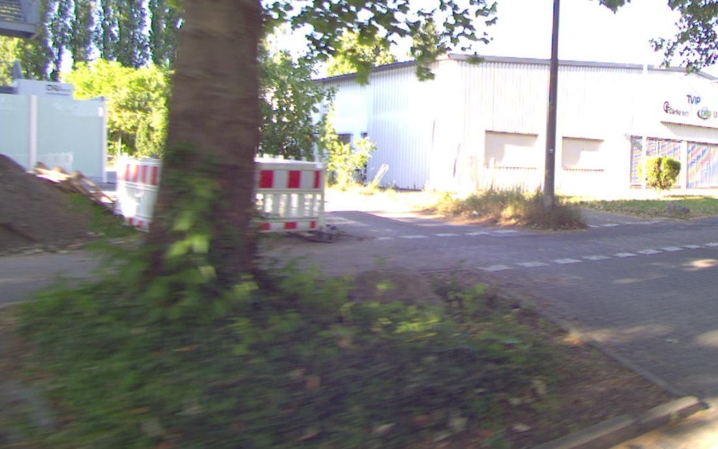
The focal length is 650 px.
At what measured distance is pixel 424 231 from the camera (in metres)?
11.6

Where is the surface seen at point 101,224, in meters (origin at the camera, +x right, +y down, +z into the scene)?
(-1.29, -0.01, 3.52)

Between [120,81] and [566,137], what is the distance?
25.1 m

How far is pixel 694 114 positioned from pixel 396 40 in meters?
28.4

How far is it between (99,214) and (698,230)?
1282cm

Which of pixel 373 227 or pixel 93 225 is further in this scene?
pixel 373 227

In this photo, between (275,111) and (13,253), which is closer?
(13,253)

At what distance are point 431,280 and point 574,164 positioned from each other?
70.2ft

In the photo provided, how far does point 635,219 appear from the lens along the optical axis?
15.0 metres

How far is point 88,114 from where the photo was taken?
3888cm

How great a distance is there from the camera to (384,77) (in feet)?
86.2

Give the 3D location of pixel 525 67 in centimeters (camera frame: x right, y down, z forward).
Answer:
(651, -587, 2451)

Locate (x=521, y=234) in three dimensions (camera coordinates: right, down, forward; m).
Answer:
(3.01, 0.19, 11.76)

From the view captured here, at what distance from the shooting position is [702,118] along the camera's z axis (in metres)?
32.0

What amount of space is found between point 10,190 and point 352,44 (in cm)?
475

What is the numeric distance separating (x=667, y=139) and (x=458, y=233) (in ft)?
77.8

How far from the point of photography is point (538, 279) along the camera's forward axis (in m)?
7.72

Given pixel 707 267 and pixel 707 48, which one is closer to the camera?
pixel 707 267

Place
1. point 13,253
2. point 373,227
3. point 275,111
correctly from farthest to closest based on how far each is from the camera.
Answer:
point 275,111 > point 373,227 > point 13,253

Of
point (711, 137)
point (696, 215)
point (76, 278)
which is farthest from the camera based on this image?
point (711, 137)

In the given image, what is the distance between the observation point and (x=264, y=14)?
4.24 meters

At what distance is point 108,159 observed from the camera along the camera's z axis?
128 feet

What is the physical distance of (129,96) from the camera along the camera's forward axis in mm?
38235
